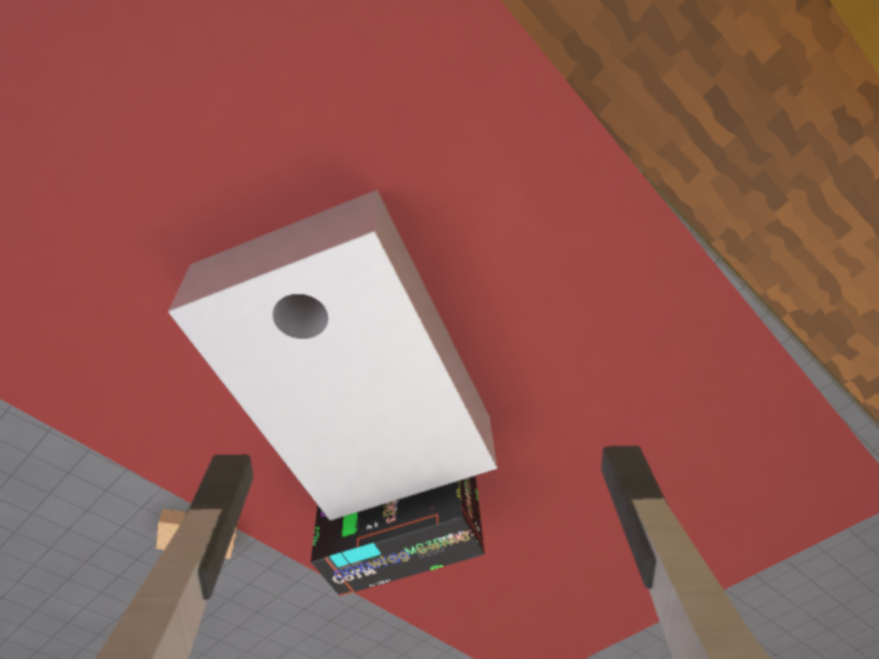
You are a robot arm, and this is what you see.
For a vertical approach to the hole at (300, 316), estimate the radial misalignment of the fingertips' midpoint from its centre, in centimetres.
Roughly 9.2 cm.
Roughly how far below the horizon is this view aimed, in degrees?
Roughly 54°.
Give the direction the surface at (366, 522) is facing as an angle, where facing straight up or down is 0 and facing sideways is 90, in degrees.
Roughly 90°.
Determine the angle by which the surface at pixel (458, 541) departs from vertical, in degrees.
Roughly 90°.
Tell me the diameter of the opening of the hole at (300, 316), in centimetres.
Roughly 2.7 cm.
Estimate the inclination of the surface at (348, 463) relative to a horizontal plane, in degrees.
Roughly 0°.
